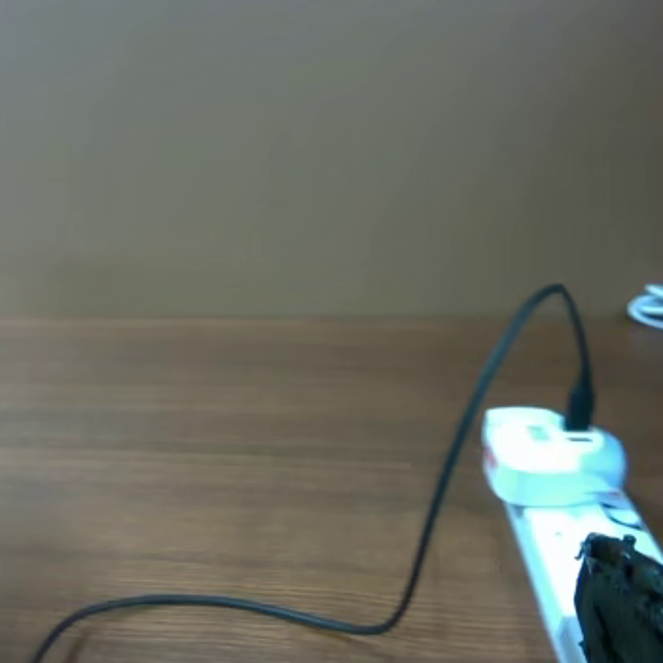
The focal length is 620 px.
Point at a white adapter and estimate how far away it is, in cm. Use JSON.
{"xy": [552, 466], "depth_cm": 32.7}
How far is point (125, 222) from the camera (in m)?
0.615
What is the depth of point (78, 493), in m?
0.397
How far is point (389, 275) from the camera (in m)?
0.628
